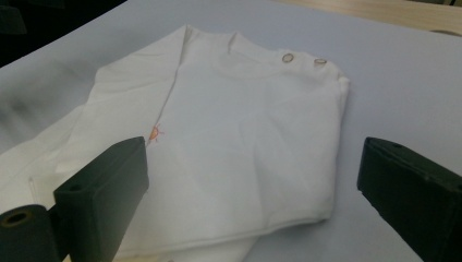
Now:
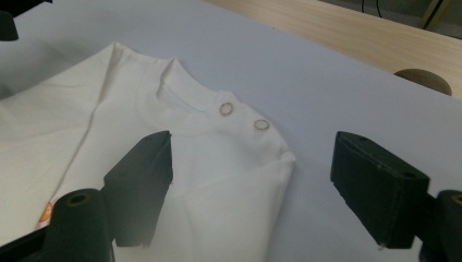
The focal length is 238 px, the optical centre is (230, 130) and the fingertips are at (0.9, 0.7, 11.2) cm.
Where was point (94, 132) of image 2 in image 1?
[179, 83]
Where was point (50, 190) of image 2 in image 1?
[154, 119]
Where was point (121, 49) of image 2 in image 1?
[191, 29]
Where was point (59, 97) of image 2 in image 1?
[147, 62]
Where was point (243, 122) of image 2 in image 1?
[304, 63]
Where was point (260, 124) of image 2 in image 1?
[320, 61]
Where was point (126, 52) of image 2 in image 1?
[195, 32]
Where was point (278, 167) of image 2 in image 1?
[338, 85]
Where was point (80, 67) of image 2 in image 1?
[160, 42]
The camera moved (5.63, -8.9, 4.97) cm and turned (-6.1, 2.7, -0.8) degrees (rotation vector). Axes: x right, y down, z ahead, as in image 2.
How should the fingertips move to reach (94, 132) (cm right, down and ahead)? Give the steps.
Match in image 1: (179, 83)
Lens distortion: small
Corrected for the turn = (179, 83) rotated by (6.1, -2.7, 0.8) degrees = (166, 54)
Parallax in y = 54 - 132 = -78 px
Pixels from centre = 54 - 130 = -76 px
Depth = (focal length · move down - pixels from centre · move ahead) / parallax = (238 · (-8.9) - (-76) · 4.97) / (-78) = (-2118.2 - (-377.72)) / (-78) = -1740.48 / (-78) = 22.3 cm
Right of the camera ≈ -12.9 cm
Down from the camera ≈ 0.2 cm
Offset = (right, down, depth) - fingertips = (-12.9, 0.2, 22.3) - (0.9, 0.7, 11.2) = (-13.8, -0.5, 11.1) cm
Between the fingers? no
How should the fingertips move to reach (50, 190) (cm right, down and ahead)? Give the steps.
Match in image 1: (154, 119)
Lens distortion: small
Corrected for the turn = (154, 119) rotated by (6.1, -2.7, 0.8) degrees = (141, 92)
Parallax in y = 92 - 190 = -98 px
Pixels from centre = 92 - 130 = -38 px
Depth = (focal length · move down - pixels from centre · move ahead) / parallax = (238 · (-8.9) - (-38) · 4.97) / (-98) = (-2118.2 - (-188.86)) / (-98) = -1929.34 / (-98) = 19.7 cm
Right of the camera ≈ -15.1 cm
Down from the camera ≈ 5.0 cm
Offset = (right, down, depth) - fingertips = (-15.1, 5.0, 19.7) - (0.9, 0.7, 11.2) = (-16.0, 4.3, 8.5) cm
Between the fingers? no
